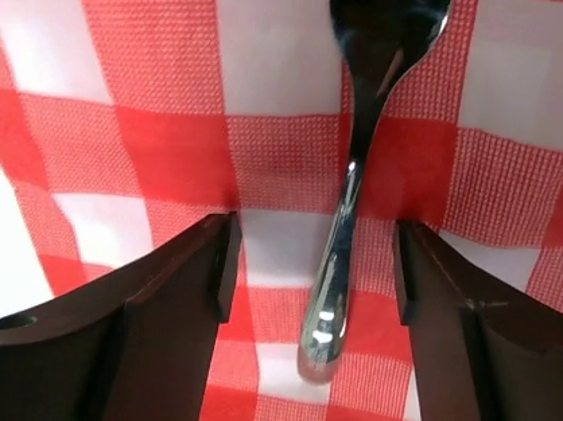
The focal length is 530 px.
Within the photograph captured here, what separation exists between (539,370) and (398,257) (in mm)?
90

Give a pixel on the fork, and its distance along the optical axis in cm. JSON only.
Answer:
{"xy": [377, 85], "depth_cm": 11.3}

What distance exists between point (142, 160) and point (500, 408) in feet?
0.385

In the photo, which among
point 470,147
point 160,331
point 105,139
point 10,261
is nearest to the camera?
point 160,331

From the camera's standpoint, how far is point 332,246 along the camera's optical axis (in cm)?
14.6

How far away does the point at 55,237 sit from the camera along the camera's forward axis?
0.182 metres

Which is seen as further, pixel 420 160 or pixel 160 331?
pixel 420 160

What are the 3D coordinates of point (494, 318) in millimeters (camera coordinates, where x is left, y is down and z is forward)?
(-32, 16, 77)

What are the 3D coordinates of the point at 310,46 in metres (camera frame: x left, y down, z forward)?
(-0.006, -0.036, 0.115)

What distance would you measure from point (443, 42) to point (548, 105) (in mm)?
28

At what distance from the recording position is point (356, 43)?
0.108 meters

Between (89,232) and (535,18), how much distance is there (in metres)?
0.142

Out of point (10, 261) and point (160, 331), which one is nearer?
point (160, 331)

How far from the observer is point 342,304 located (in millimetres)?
155

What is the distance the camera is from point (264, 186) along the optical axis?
145 mm

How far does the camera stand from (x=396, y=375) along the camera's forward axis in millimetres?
179

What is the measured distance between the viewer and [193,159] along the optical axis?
14.6 cm

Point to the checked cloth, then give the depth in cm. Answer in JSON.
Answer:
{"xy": [146, 45], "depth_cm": 12.6}

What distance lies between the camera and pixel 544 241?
0.442 feet
